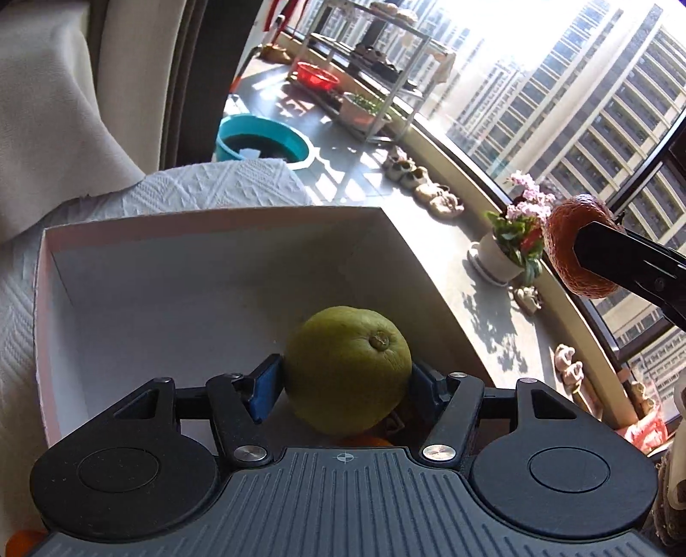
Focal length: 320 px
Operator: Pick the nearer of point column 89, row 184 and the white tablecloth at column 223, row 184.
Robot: Point column 89, row 184 is closer to the camera.
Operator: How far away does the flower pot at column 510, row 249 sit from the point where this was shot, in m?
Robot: That's 1.326m.
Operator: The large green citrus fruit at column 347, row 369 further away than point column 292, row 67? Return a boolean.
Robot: False
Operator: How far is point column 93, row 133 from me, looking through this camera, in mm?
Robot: 144mm from the camera.
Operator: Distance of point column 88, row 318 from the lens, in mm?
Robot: Estimated at 137mm.
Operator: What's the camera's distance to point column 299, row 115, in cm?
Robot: Close to 169.8cm.
